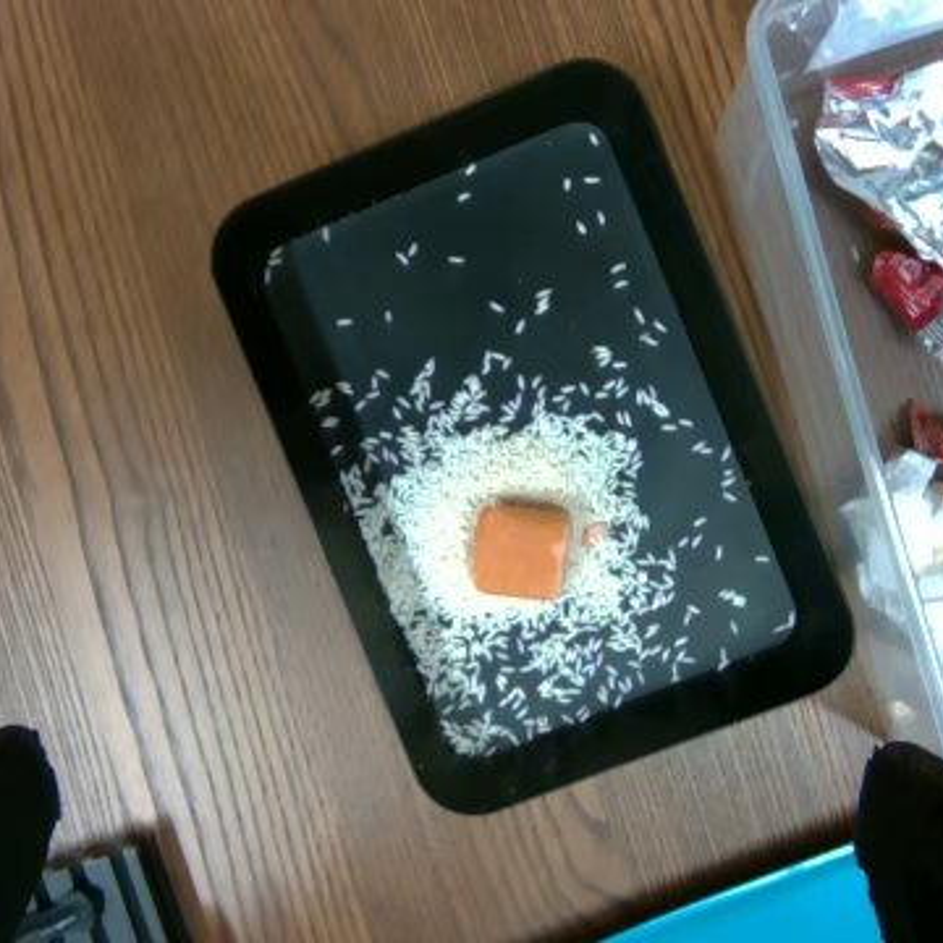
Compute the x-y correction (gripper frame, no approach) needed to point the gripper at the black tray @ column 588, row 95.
right by 0.056m, up by 0.058m
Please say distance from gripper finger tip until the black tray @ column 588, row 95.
about 0.340m
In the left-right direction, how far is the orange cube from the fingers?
right by 0.027m
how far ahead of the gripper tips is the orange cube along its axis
about 0.237m
